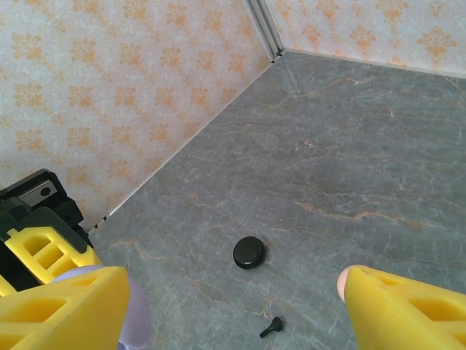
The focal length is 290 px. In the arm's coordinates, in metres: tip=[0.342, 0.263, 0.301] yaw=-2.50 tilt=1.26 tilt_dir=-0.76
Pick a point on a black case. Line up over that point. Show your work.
Black case: pixel (250, 253)
Going straight down, the gripper lands: below the image
Error right in the image ≈ -0.116 m
Error up in the image ≈ 0.161 m
Image right, in the arm's axes = (cos(yaw), sin(yaw)) = (cos(-2.50), sin(-2.50)) = (-0.801, -0.598)
Image up, in the arm's axes = (-sin(yaw), cos(yaw)) = (0.598, -0.801)
Move = error right × image right + error up × image up = -0.116 × (-0.801, -0.598) + 0.161 × (0.598, -0.801) = (0.189, -0.060) m
Target = tip + move = (0.342, 0.263) + (0.189, -0.060) = (0.531, 0.203) m
Distance to move = √(0.189² + (-0.060)²) = 0.198 m
Lined up to begin with (within 0.02 m)? 0.198 ≥ 0.02, so no
